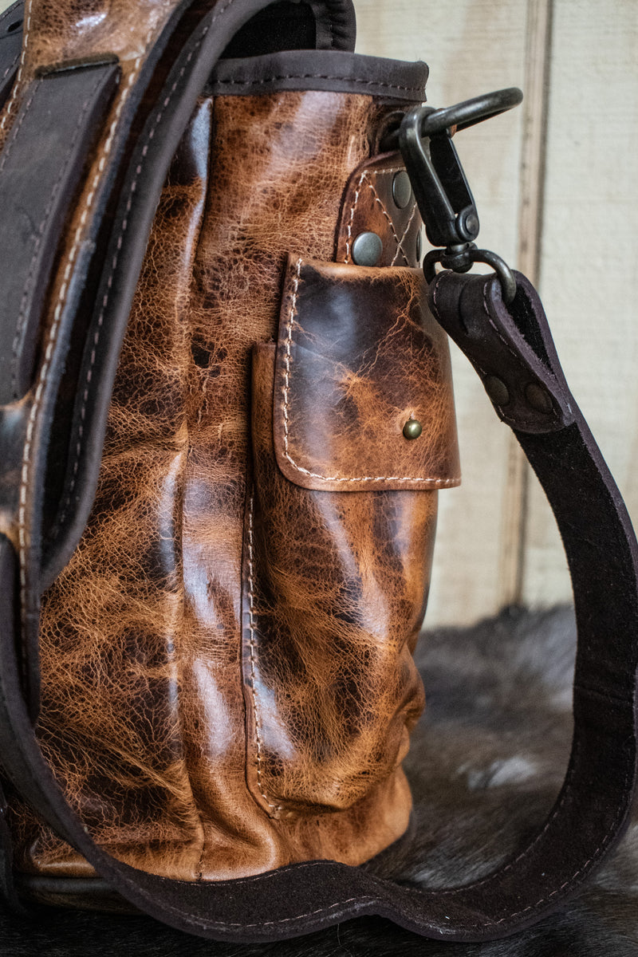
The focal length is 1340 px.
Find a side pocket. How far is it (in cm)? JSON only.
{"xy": [342, 532], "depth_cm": 48.6}
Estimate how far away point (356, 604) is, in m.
0.489
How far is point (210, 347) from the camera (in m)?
0.481
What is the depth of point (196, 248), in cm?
47.4
